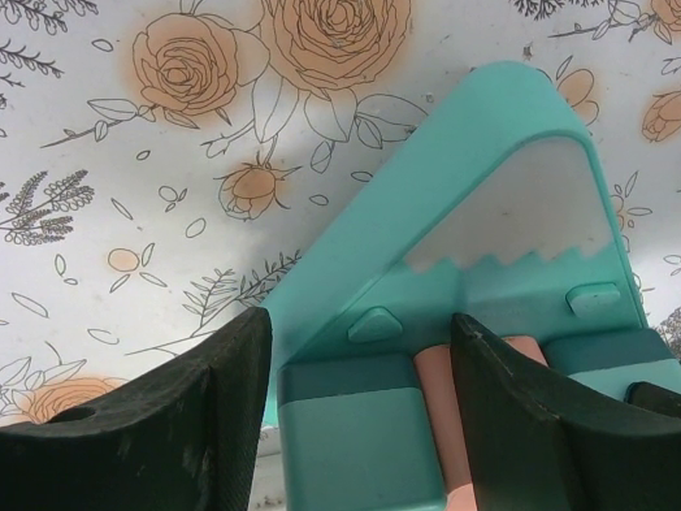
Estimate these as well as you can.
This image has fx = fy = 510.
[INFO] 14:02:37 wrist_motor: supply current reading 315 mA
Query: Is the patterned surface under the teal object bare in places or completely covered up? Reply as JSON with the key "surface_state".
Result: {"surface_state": "bare in places"}
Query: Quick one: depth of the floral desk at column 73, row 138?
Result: Depth: 140 millimeters.
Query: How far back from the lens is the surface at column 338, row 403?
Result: Approximately 134 millimeters.
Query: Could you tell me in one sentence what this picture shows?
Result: A close-up from a gripper shows a teal plastic object with a zigzag inner edge and some teal and pink pieces, resting on a white surface printed with orange flowers and outlined leaves.
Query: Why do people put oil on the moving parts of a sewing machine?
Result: Oil reduces friction and wear so the parts move smoothly.
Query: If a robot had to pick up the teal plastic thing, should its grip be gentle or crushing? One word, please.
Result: Gentle
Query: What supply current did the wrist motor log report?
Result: 315 mA
